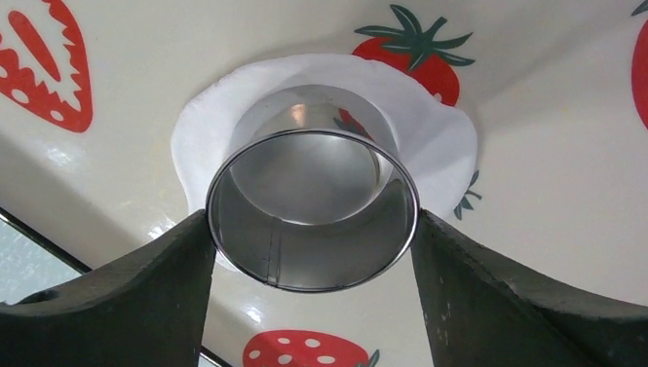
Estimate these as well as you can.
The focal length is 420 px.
The small silvery round cup at pixel <312, 211> vs the spot at <216, 284>, which is nearer the lens? -> the small silvery round cup at pixel <312, 211>
Could you check which is nearer to the camera, the spot at <105, 108> or the spot at <14, 242>? -> the spot at <105, 108>
If I'm looking through this camera, how far away is the spot at <193, 275>? In inches, please. -> 4.6 in
How far is the spot at <193, 275> from the spot at <14, 242>? In inches, please. -> 5.5 in
Please give distance of the small silvery round cup at pixel <312, 211> from the spot at <153, 28>. In inches, please. -> 3.6 in
distance camera the wrapper at pixel <445, 133>
In inches, please. -> 6.6 in
